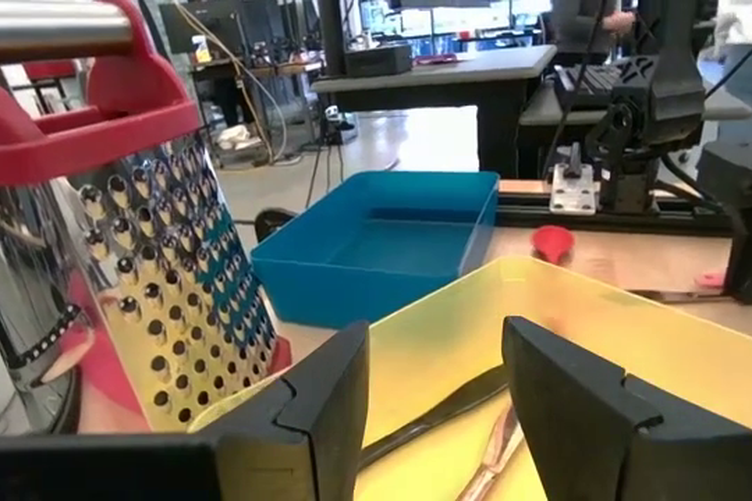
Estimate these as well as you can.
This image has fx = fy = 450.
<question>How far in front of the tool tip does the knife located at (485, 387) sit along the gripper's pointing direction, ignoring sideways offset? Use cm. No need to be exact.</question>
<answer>16 centimetres</answer>
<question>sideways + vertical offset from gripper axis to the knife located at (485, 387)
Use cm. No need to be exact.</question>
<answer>5 centimetres right, then 14 centimetres down</answer>
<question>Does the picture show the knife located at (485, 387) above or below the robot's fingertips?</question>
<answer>below</answer>
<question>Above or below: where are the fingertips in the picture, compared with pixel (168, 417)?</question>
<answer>above</answer>
